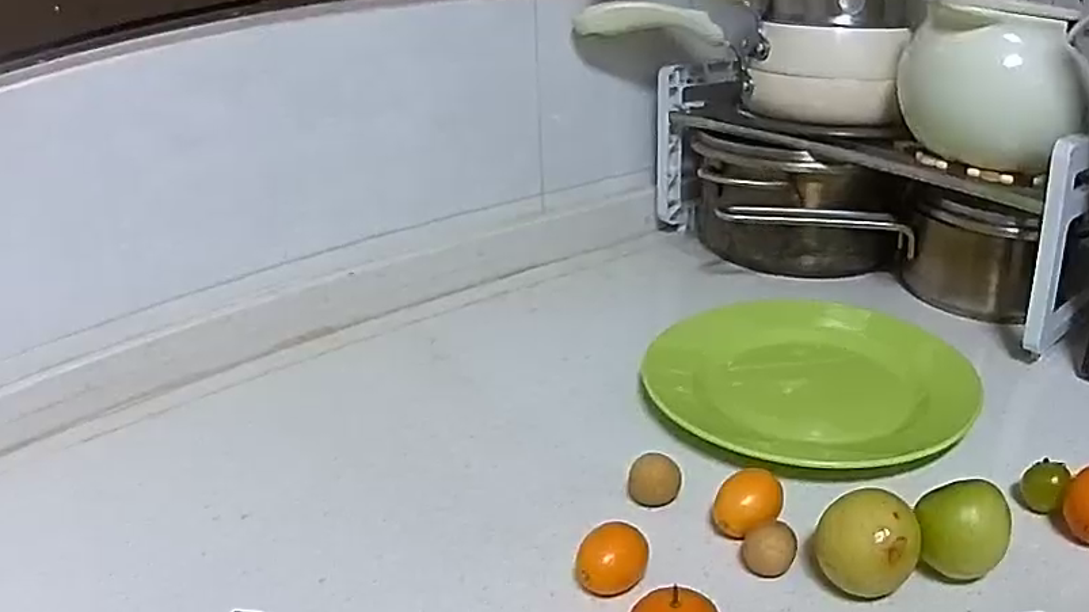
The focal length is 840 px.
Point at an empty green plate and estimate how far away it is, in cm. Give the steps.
Position in the image: (811, 386)
Endpoints: (638, 371), (981, 402)
Size in pixels = √((981 − 638)² + (402 − 371)²) = 344 px
Actual size ≈ 22.2 cm
Distance from the camera = focal length × actual size / size in pixels = 840 × 22.2 / 344 = 54.2 cm
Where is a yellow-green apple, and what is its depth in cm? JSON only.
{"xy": [867, 543], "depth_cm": 35.3}
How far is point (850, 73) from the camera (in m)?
0.65
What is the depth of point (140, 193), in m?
0.51
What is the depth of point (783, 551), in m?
0.39
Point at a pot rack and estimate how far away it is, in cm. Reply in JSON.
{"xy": [1059, 242], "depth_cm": 52.4}
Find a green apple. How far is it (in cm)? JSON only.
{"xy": [962, 528], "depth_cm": 36.0}
